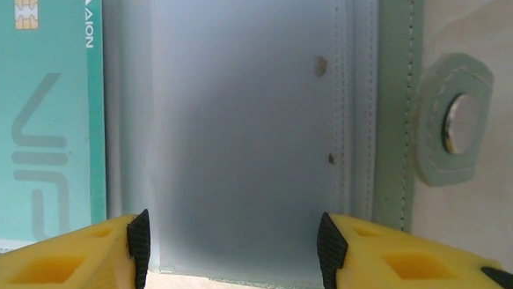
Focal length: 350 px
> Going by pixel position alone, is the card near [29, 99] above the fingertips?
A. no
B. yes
B
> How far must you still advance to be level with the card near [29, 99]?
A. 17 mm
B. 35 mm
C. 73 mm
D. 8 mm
B
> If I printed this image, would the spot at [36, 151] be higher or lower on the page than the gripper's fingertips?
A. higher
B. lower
A
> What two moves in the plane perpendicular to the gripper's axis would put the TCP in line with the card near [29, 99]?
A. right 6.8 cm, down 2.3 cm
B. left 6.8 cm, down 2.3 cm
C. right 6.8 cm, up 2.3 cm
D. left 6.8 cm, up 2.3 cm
D
